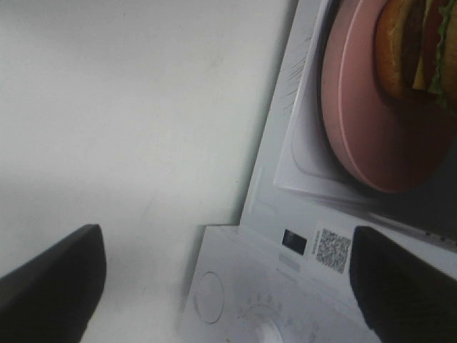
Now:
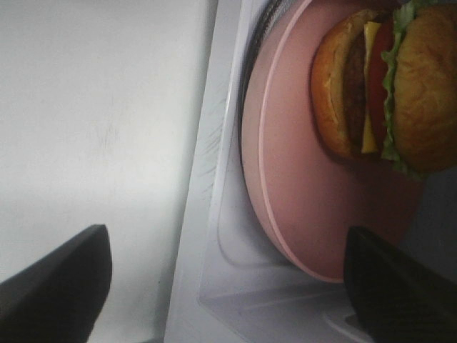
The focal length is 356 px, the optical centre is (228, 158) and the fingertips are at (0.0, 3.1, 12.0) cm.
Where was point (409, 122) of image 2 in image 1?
[455, 62]
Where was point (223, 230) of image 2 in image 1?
[296, 142]
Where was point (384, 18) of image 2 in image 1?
out of view
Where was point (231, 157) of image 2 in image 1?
[308, 85]
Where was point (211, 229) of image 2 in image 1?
[288, 136]
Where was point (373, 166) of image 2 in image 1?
[417, 107]
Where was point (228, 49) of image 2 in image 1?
out of view
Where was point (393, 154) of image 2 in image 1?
[438, 90]
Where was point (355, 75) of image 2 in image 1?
[414, 27]
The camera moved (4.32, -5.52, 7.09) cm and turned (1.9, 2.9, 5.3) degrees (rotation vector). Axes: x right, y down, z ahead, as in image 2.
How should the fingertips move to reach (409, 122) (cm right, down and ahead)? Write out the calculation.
Match in image 1: (455, 62)
Lens distortion: small
With the camera's turn undone = (455, 62) rotated by (-1.9, -2.9, -5.3) degrees = (420, 58)
Shift in y = 58 - 122 = -64 px
Pixels from centre = 58 - 158 = -100 px
Depth = (focal length * move down - pixels from centre * move ahead) / shift = (356 * (-5.52) - (-100) * 7.09) / (-64) = (-1965.12 - (-709)) / (-64) = -1256.12 / (-64) = 19.6 cm
Right of the camera = (x - centre x) * depth / focal length = (409 - 228) * 19.6 / 356 = 10.0 cm
Down from the camera = (y - centre y) * depth / focal length = (122 - 158) * 19.6 / 356 = -2.0 cm
Offset = (right, down, depth) - fingertips = (10.0, -2.0, 19.6) - (0.0, 3.1, 12.0) = (10.0, -5.1, 7.6) cm
Would the fingertips close on that exact spot? no
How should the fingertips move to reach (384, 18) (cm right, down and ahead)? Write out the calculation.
Match in image 1: out of view, so can't triangulate
Depth ~ 23.3 cm
Right of the camera ~ 10.1 cm
Down from the camera ~ -9.0 cm
Offset = (right, down, depth) - fingertips = (10.1, -9.0, 23.3) - (0.0, 3.1, 12.0) = (10.1, -12.1, 11.3) cm
Would the fingertips close on that exact spot? no
